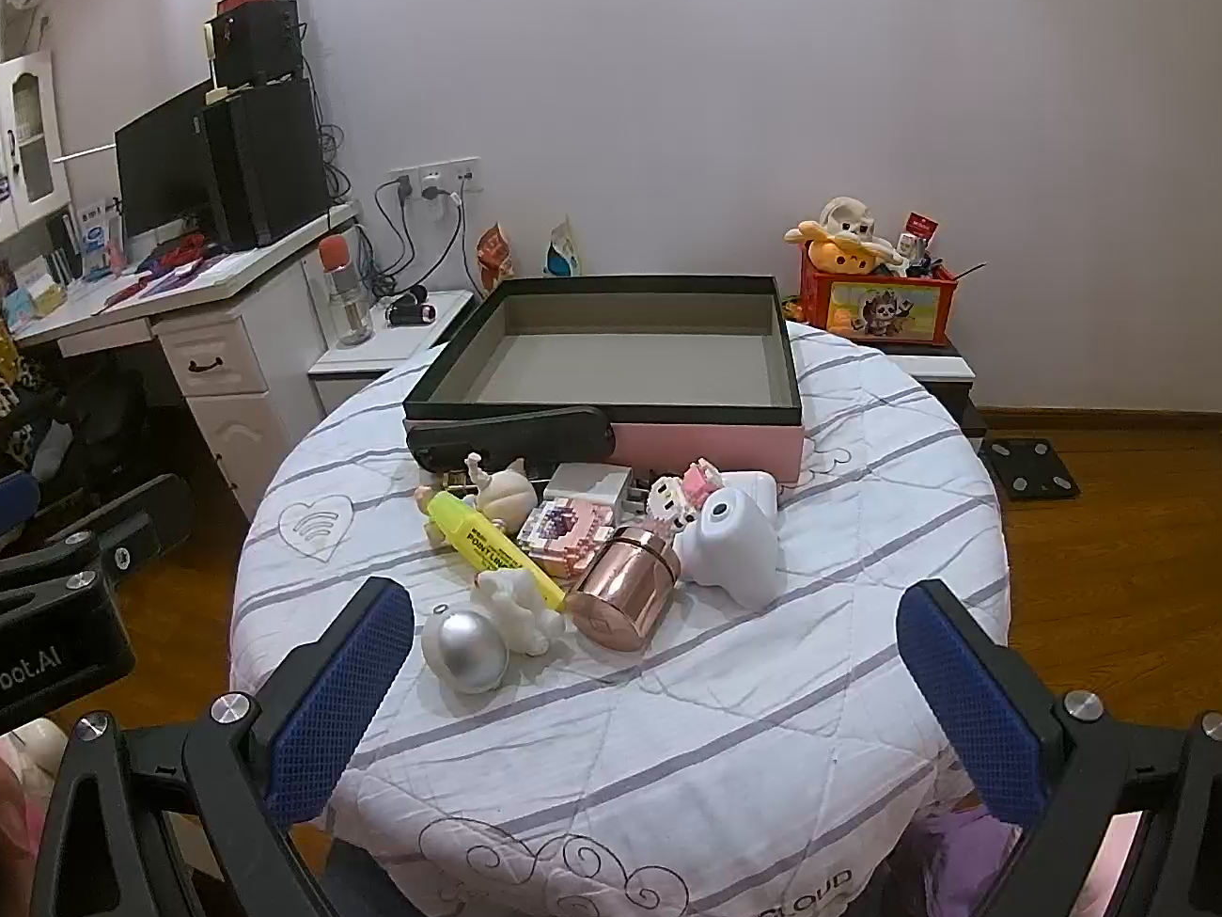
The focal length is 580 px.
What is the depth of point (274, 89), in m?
0.937
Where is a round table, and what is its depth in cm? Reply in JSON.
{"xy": [663, 718], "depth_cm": 24.8}
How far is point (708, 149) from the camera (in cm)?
121.2
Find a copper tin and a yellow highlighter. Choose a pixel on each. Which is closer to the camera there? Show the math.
Copper tin: pixel (625, 600), depth ≈ 27.4 cm
Yellow highlighter: pixel (493, 548), depth ≈ 31.5 cm
Compare the depths: 27.4 < 31.5
Closer to the camera: copper tin
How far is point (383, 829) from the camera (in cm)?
20.6
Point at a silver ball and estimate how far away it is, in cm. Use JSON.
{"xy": [465, 652], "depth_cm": 25.1}
